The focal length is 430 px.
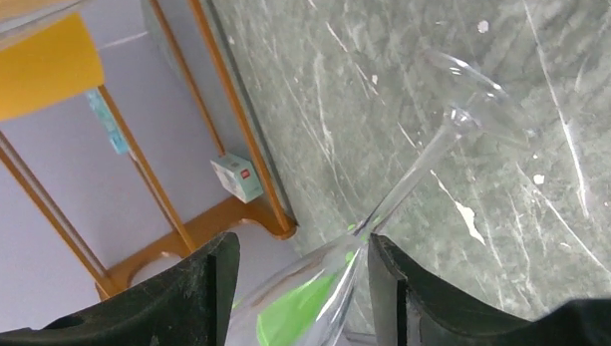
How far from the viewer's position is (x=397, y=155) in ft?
1.187

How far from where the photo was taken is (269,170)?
656 mm

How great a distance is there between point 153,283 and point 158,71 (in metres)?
0.797

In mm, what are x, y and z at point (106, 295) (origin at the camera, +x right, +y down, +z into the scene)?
(-315, 194, 685)

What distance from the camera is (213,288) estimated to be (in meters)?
0.112

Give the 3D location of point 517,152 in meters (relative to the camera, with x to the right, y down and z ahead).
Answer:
(0.127, -0.012, 0.254)

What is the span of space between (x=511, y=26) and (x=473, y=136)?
3.08 inches

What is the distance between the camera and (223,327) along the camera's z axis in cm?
12.5

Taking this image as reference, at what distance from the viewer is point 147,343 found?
0.071 meters

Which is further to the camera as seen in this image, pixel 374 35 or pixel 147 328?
pixel 374 35

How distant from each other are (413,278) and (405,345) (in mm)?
17

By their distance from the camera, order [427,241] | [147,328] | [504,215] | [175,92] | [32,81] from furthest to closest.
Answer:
1. [175,92]
2. [427,241]
3. [504,215]
4. [32,81]
5. [147,328]

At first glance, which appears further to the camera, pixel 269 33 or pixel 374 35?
pixel 269 33

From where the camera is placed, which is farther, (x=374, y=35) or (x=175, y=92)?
(x=175, y=92)

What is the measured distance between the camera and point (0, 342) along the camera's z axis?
0.042 meters

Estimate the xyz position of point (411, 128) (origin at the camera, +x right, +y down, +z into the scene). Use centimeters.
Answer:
(8.0, -3.4, 32.7)

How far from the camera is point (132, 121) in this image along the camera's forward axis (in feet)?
2.596

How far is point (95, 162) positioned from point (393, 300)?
0.779 metres

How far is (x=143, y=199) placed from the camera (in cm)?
76.7

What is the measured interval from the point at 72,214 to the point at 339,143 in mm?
527

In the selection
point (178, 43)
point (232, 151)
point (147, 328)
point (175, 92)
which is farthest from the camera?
point (175, 92)

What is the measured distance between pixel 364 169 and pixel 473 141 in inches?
6.02

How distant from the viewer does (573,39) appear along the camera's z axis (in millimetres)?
195
